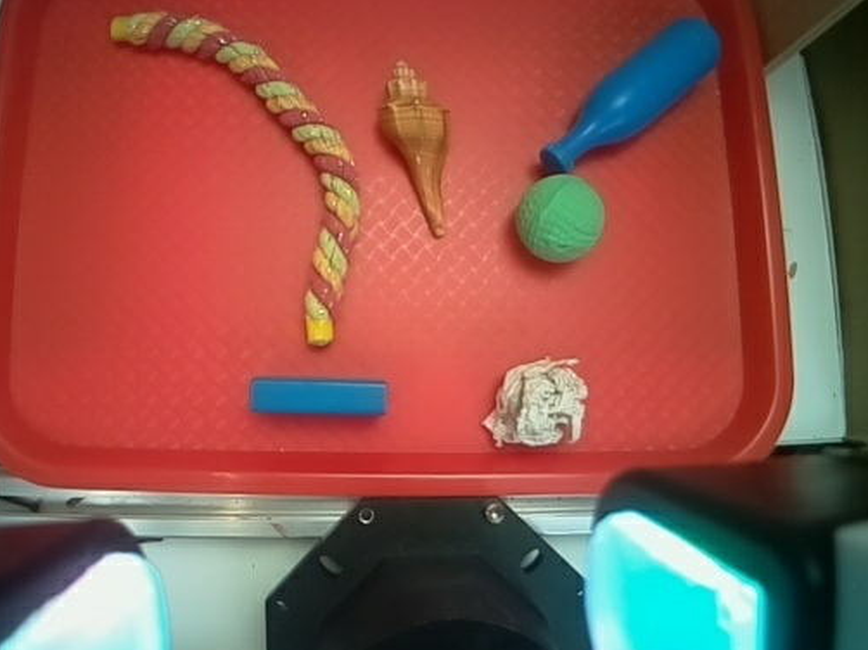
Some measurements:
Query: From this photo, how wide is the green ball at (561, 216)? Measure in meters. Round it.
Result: I'd estimate 0.04 meters.
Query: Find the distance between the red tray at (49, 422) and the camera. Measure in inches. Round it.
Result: It's about 11 inches away.
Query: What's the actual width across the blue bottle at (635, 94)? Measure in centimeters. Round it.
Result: That'd be about 3 centimeters.
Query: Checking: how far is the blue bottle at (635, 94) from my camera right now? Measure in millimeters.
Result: That's 278 millimeters.
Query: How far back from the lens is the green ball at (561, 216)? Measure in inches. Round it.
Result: Depth: 10 inches.
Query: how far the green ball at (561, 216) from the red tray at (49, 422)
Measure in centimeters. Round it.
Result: Around 27 centimeters.
